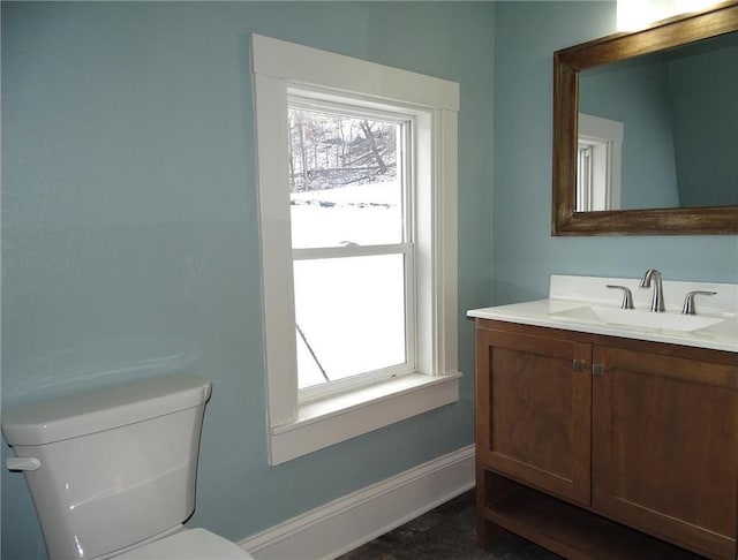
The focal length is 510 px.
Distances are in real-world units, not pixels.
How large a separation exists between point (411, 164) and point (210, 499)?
1.52 m

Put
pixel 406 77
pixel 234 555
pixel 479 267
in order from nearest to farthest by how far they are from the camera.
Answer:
pixel 234 555, pixel 406 77, pixel 479 267

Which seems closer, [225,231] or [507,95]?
[225,231]

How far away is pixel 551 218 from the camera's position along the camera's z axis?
223 cm

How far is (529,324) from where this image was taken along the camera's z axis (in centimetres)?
175

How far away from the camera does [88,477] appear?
1.26 meters

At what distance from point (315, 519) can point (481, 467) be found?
0.66 meters

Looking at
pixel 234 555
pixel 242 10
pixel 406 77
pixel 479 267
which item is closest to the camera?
pixel 234 555

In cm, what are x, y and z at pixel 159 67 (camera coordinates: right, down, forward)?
(-61, -62, 149)

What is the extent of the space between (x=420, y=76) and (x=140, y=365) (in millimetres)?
1522

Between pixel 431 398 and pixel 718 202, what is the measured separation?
51.6 inches

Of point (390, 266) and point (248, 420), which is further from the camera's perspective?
point (390, 266)

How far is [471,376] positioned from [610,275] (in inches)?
31.5

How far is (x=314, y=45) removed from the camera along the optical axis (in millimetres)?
1787

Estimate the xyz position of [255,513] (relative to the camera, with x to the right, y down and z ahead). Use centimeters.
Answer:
(-39, 80, 175)

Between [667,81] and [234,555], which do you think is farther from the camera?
[667,81]

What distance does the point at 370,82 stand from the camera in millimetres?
1936

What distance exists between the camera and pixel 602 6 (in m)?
2.00

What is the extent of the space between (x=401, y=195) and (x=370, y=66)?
56 centimetres

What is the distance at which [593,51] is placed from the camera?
2.03 meters

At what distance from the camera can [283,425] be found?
1.77 m

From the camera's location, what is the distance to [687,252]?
6.01 ft

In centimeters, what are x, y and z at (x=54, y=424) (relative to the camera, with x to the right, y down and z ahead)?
(-74, 34, 120)
